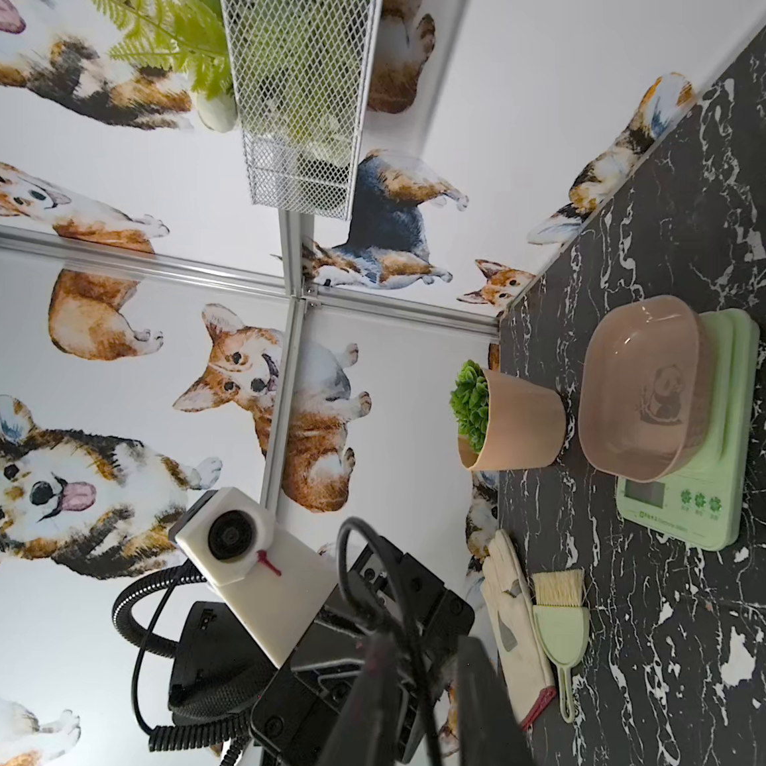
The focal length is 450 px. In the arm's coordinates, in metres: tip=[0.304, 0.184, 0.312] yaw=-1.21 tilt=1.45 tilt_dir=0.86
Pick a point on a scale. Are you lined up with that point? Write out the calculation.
Scale: at (688, 503)
Where the gripper would land if lowered vertically: right of the picture
Error right in the picture: about -0.190 m
Error up in the picture: about 0.136 m
Picture right, in the arm's axes = (cos(yaw), sin(yaw)) = (cos(-1.21), sin(-1.21)) = (0.353, -0.936)
Picture up, in the arm's axes = (-sin(yaw), cos(yaw)) = (0.936, 0.353)
Move = error right * picture right + error up * picture up = -0.190 * (0.353, -0.936) + 0.136 * (0.936, 0.353) = (0.060, 0.226) m
Goal = tip + move = (0.304, 0.184) + (0.060, 0.226) = (0.364, 0.410) m
Length of the move = sqrt(0.060^2 + 0.226^2) = 0.234 m
Lined up (within 0.02 m)? 0.234 >= 0.02, so no
